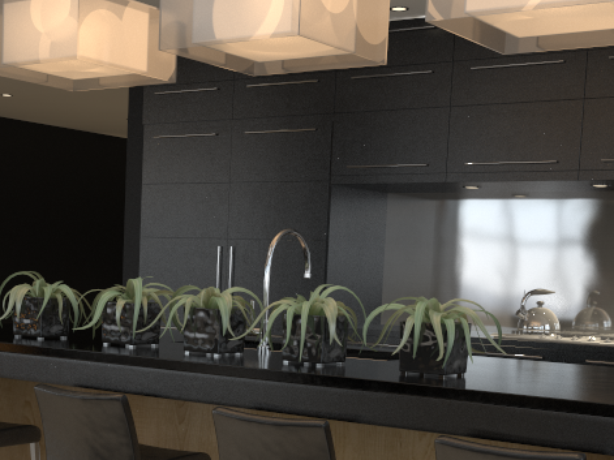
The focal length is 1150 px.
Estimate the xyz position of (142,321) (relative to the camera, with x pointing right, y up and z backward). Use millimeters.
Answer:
(-551, -303, -3845)

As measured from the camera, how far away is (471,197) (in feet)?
23.1

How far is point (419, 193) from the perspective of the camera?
722 cm

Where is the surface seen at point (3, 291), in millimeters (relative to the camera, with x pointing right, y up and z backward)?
(-3008, -589, -11238)

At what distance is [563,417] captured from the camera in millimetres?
2744

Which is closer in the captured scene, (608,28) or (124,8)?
(608,28)

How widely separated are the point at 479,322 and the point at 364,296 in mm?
3928

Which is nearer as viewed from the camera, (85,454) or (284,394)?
(284,394)

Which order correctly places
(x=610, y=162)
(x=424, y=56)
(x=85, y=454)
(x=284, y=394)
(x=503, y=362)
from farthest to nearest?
(x=424, y=56), (x=610, y=162), (x=503, y=362), (x=85, y=454), (x=284, y=394)

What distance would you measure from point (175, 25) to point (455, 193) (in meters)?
3.56

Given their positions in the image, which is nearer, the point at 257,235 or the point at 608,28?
the point at 608,28

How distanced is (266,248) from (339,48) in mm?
3289

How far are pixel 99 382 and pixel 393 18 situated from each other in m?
3.64

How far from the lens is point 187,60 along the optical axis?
7361 mm

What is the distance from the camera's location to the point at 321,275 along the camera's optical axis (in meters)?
6.75

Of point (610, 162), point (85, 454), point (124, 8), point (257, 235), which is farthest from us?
point (257, 235)

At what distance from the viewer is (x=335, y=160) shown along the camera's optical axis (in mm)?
6745

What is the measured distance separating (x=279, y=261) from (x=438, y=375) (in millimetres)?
3766

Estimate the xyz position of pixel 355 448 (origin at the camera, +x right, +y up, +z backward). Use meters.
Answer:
(0.16, -0.70, -3.69)

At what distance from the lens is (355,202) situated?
23.0ft

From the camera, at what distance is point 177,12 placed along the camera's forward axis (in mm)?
3810

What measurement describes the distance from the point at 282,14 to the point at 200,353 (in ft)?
3.49

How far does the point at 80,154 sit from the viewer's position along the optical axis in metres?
12.2
